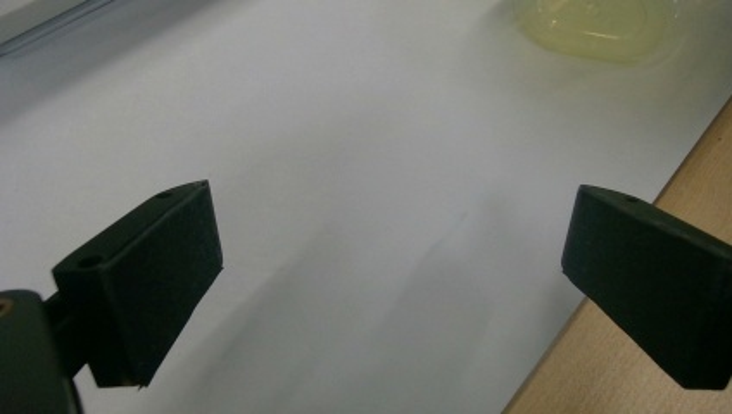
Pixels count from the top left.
the spot at column 691, row 192 or the container at column 596, row 26 farther away - The container at column 596, row 26.
farther object (the spot at column 601, row 37 | the spot at column 648, row 144) - The spot at column 601, row 37.
the spot at column 213, row 68 depth - 0.169 m.
measured depth of the spot at column 589, row 87 - 0.162 m.
the spot at column 252, row 81 depth (from camera) - 0.165 m.
